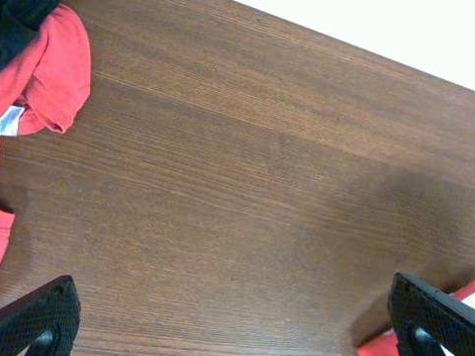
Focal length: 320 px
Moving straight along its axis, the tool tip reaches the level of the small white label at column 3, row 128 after 22.2 cm.
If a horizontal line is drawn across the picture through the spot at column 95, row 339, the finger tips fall above it.
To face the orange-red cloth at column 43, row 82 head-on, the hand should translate 18.0 cm left and 2.2 cm up.
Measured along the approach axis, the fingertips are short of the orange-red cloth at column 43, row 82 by 23.4 cm.
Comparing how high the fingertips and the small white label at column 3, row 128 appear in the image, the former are lower.
